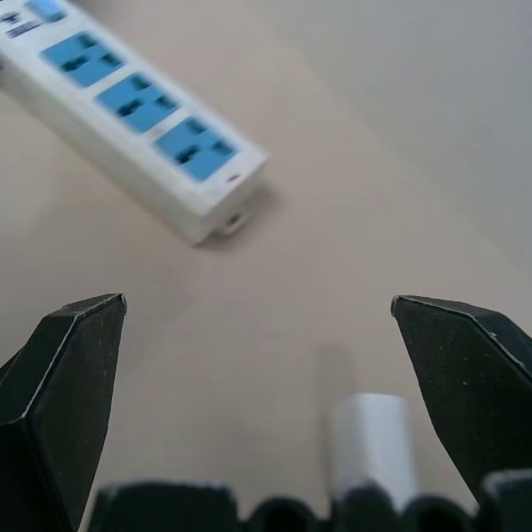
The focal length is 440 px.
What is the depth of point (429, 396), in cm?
8.8
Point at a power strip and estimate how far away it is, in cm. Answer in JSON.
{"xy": [151, 135], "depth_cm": 22.9}
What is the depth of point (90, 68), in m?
0.240
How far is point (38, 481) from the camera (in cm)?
6.1
